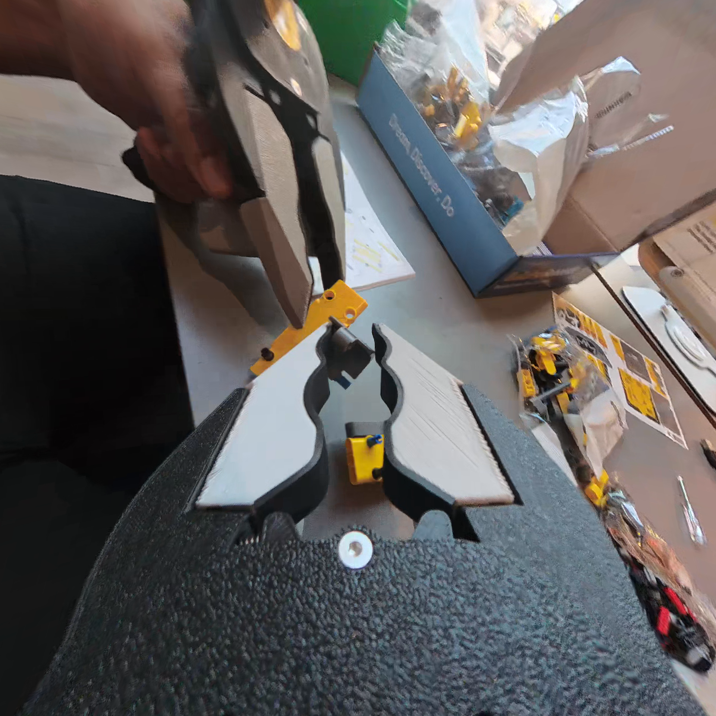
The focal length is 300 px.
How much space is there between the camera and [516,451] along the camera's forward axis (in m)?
0.074

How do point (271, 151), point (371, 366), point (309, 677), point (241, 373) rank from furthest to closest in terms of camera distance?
point (371, 366), point (241, 373), point (271, 151), point (309, 677)

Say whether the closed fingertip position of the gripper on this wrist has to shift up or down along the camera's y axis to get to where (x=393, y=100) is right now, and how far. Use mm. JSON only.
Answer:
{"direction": "up", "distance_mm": 276}

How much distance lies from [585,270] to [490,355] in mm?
213

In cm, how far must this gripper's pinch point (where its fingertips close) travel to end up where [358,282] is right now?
9.8

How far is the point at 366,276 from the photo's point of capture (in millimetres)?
247

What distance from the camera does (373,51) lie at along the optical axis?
1.139 feet

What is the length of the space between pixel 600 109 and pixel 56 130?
58.41 inches

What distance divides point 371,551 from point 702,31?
0.669m

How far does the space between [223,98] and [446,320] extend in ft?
0.688

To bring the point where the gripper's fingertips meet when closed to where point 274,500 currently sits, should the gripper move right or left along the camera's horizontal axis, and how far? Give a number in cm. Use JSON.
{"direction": "left", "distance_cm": 1.7}

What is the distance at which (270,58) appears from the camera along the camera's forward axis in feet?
0.427

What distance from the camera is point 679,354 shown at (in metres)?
0.454

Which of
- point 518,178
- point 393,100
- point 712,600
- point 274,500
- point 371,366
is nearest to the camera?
point 274,500

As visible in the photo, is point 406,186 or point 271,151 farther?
point 406,186

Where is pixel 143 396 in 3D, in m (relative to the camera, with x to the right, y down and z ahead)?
(-0.228, 0.041, 0.319)

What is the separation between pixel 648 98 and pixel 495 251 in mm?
313

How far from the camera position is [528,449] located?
0.075m

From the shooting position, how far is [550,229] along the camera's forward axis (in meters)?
0.428

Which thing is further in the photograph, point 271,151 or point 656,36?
point 656,36

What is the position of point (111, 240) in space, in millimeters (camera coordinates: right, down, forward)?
(-233, -111, 284)

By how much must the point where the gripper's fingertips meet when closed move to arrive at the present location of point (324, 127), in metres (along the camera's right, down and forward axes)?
(-0.019, -0.118, 0.020)

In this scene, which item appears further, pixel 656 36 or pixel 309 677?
pixel 656 36

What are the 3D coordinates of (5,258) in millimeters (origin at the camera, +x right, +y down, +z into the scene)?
(-272, -76, 231)

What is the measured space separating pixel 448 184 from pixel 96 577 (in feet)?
1.151

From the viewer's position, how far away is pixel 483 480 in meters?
0.068

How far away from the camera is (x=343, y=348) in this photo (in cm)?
14.0
